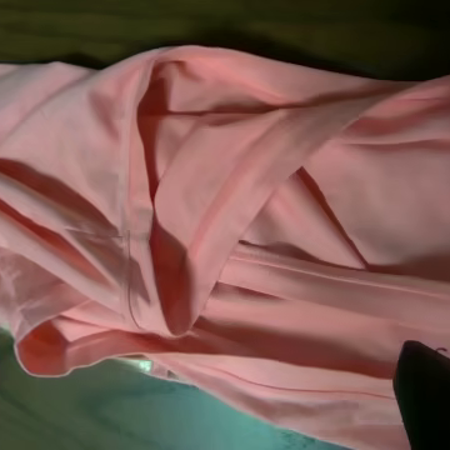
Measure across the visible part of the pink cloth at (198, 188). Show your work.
Real span: about 17.9 cm
Opposite edges: (198, 48), (198, 385)
Span in pixels = 385 - 48 = 337 px
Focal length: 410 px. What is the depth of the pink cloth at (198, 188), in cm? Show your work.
Distance = focal length * real span / span in pixels = 410 * 17.9 / 337 = 21.8 cm
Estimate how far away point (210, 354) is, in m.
0.212
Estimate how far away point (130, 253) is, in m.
0.219
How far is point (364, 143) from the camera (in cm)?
18.1
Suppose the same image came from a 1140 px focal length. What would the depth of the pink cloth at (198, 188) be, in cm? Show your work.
Distance = focal length * real span / span in pixels = 1140 * 17.9 / 337 = 60.6 cm
